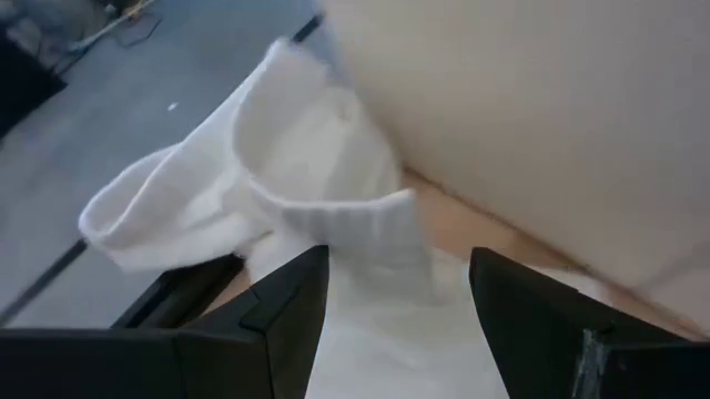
Query: Between pixel (x=511, y=380) and the white garment near (x=311, y=176), how far is it?
A: 181 mm
B: 42 mm
C: 374 mm
D: 87 mm
Result: D
Query: Between pixel (x=365, y=338) and pixel (x=389, y=164), how far is it?
A: 35 mm
B: 24 mm
C: 50 mm
D: 72 mm
Result: D
Query: Between pixel (x=336, y=232) and pixel (x=213, y=198), how far is it?
A: 66 mm
B: 137 mm
C: 32 mm
Result: A
